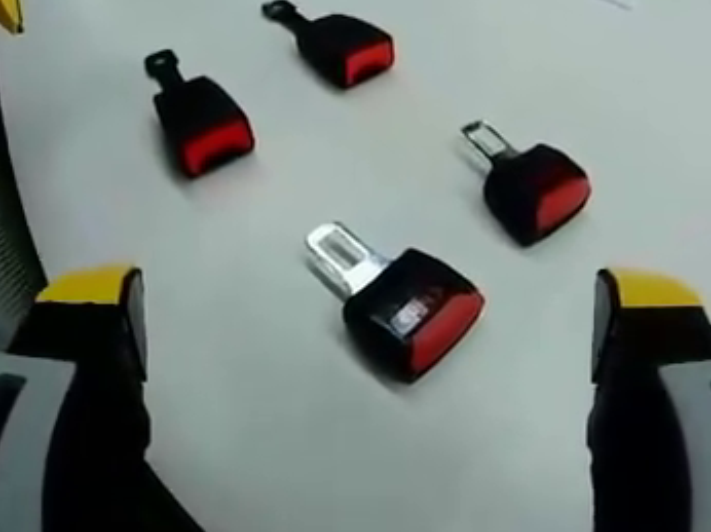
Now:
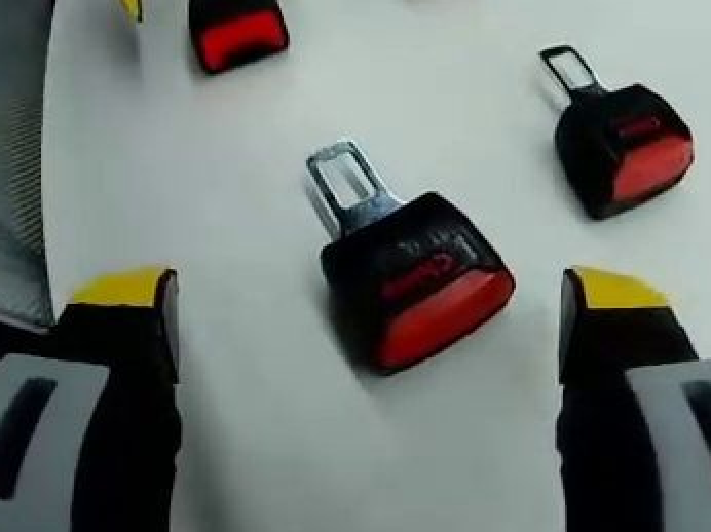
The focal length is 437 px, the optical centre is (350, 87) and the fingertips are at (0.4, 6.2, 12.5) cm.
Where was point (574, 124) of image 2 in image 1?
[497, 181]
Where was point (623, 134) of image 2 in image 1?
[537, 182]
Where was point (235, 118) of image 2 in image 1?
[226, 214]
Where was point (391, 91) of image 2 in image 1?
[349, 175]
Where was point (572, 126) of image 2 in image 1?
[496, 182]
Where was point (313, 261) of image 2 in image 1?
[333, 313]
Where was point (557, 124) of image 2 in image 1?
[484, 183]
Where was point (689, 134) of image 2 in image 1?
[585, 174]
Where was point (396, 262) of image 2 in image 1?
[400, 299]
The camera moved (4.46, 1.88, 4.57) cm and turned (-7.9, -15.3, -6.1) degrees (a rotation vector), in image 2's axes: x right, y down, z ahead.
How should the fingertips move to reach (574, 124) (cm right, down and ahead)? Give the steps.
Match in image 1: (497, 181)
Lens distortion: too large to triangulate
Depth: about 15.4 cm
Right of the camera: about 8.7 cm
Down from the camera: about 1.4 cm
From the fingertips = (right, down, depth) - fingertips = (8.7, 1.4, 15.4) - (0.4, 6.2, 12.5) = (8.3, -4.8, 2.9) cm
Between the fingers? no
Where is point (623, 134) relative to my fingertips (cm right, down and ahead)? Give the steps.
Match in image 1: (537, 182)
Lens distortion: too large to triangulate
Depth: about 13.9 cm
Right of the camera: about 10.2 cm
Down from the camera: about 1.8 cm
From the fingertips = (right, down, depth) - fingertips = (10.2, 1.8, 13.9) - (0.4, 6.2, 12.5) = (9.8, -4.4, 1.4) cm
Between the fingers? no
